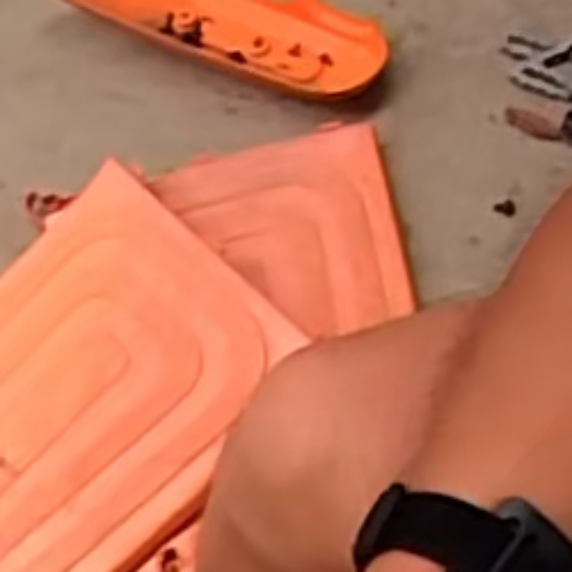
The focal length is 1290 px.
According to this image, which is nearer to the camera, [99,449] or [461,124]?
[99,449]

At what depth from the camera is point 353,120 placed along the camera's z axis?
3.498 feet

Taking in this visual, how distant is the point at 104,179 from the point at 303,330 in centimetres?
21.5

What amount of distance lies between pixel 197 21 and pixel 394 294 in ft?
1.11

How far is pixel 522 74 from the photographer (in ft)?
3.56

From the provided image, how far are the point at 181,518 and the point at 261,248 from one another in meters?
0.22

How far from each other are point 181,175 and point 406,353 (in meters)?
0.61

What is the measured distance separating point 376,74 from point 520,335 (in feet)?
2.36

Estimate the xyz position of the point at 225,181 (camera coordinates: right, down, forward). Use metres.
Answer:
(-0.048, -0.083, 1.034)

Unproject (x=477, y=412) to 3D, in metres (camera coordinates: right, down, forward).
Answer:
(0.059, 0.039, 0.395)

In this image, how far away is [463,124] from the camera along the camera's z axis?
1.07 metres

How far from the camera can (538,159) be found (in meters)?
1.03

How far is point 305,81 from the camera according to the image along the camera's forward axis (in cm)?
113.1

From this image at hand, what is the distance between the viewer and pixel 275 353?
910 millimetres

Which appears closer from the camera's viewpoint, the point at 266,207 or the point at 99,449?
the point at 99,449

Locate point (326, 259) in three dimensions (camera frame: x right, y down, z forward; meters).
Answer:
(0.031, -0.020, 0.996)

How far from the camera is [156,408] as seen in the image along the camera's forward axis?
2.990 feet

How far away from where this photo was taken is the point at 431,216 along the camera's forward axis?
1.03 metres

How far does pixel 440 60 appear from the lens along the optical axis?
3.654 ft

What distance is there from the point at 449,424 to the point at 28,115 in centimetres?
83.7
